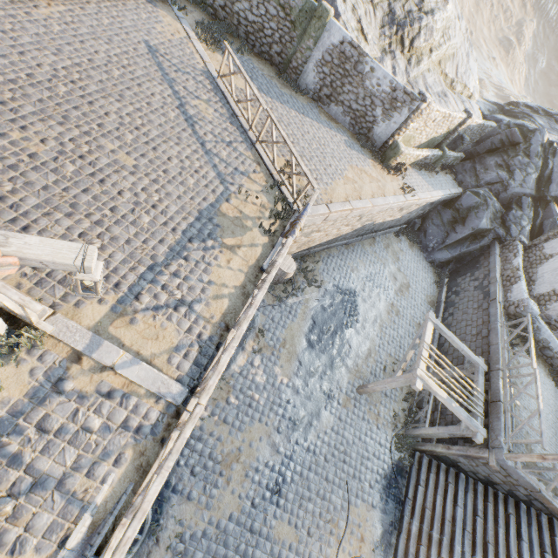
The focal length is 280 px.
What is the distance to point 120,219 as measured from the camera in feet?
21.4

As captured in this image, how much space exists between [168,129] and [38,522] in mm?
9356

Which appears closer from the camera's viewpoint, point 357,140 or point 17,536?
point 17,536

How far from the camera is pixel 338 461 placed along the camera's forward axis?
31.8 ft

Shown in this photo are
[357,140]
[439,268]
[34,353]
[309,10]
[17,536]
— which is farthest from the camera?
[439,268]

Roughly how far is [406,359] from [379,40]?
18363mm

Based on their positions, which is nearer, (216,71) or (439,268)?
(216,71)

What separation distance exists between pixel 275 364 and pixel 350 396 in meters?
3.48

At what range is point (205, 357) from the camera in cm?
598

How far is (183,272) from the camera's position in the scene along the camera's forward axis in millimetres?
6656

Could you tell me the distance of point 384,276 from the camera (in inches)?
633

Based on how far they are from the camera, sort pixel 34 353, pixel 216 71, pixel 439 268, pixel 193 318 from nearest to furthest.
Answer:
pixel 34 353
pixel 193 318
pixel 216 71
pixel 439 268

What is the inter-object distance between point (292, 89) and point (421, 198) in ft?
29.1

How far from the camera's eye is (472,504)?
9.94m

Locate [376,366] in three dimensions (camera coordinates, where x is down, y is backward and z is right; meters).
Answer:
(3.95, -12.56, 4.38)

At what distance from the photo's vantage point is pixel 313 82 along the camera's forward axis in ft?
46.5

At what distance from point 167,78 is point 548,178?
22475mm

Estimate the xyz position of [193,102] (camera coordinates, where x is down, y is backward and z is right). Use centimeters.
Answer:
(-625, -988, -304)

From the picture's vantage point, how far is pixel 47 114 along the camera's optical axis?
6914 millimetres

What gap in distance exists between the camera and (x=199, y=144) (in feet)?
29.6

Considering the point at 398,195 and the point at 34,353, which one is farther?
the point at 398,195

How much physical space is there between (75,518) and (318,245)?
39.4ft

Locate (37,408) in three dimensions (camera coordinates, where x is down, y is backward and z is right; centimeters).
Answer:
(204, -440, -380)
